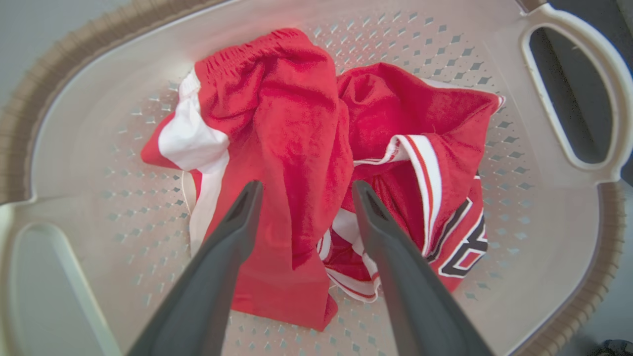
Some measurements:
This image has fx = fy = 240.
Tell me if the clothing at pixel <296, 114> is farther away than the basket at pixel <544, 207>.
No.
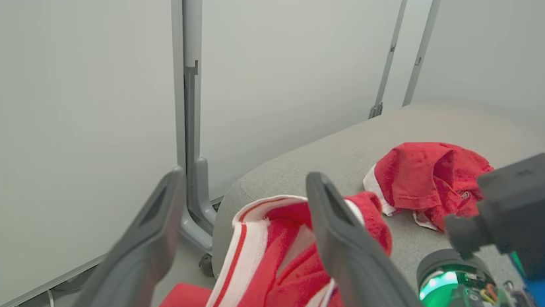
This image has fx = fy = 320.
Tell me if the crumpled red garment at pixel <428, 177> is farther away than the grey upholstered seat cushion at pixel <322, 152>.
No.
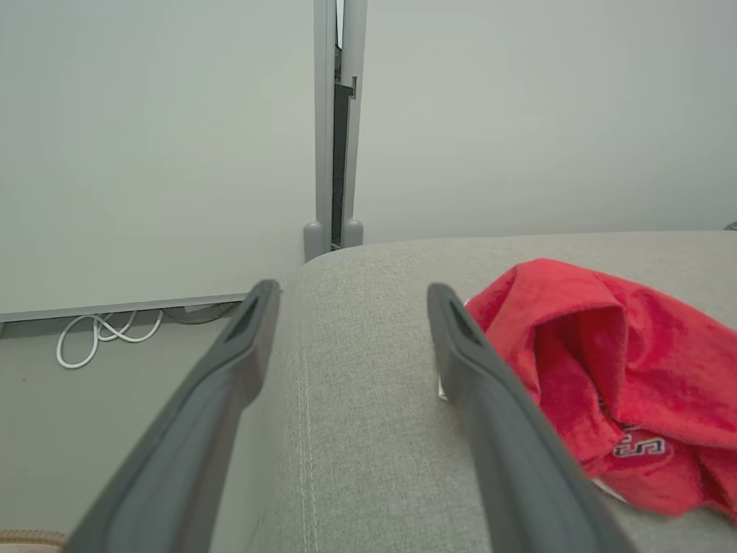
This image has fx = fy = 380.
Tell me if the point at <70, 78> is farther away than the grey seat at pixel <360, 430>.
Yes.
